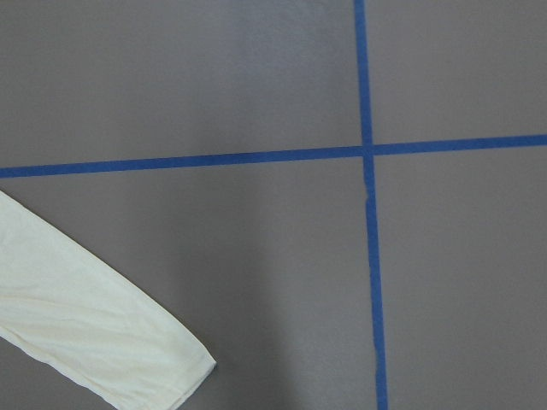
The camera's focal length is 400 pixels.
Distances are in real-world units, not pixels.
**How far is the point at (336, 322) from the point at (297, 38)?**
26.9 centimetres

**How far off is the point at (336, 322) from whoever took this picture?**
36.6 centimetres

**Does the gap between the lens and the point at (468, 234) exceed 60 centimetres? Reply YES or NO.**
NO

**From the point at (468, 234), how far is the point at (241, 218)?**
20.9 centimetres

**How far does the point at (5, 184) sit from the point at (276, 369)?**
31.9 centimetres

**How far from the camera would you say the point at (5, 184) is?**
38.8 centimetres

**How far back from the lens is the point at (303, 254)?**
36.9 centimetres

